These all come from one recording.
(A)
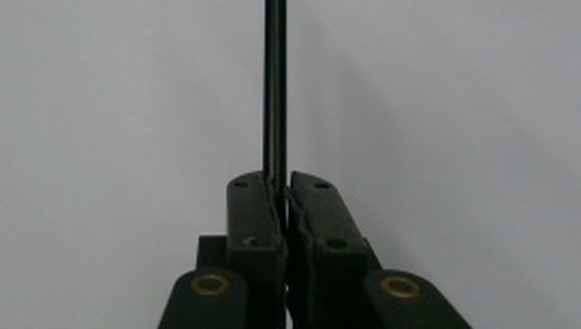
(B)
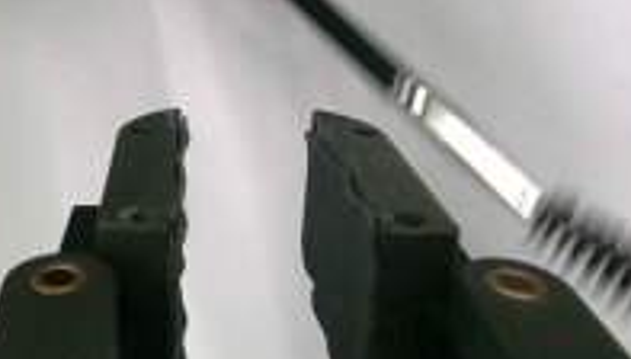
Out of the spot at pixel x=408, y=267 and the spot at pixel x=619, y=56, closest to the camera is the spot at pixel x=408, y=267.
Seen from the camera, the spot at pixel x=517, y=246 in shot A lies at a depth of 16.5 cm.
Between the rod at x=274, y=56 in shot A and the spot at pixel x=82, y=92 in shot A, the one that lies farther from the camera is the spot at pixel x=82, y=92 in shot A.
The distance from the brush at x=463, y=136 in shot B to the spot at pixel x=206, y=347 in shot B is 9.1 cm.
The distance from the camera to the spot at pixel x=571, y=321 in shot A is 15.9 cm.
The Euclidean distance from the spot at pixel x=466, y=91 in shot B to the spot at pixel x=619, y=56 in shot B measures 4.5 cm.
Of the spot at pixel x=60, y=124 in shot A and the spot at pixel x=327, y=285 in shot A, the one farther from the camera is the spot at pixel x=60, y=124 in shot A.
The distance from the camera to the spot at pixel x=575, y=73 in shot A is 18.6 cm.
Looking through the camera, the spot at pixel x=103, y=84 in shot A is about 17.5 cm away.
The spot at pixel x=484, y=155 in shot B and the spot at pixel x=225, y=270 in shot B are 7.8 cm apart.
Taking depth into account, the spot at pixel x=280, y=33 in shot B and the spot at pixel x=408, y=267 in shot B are 15.2 cm apart.
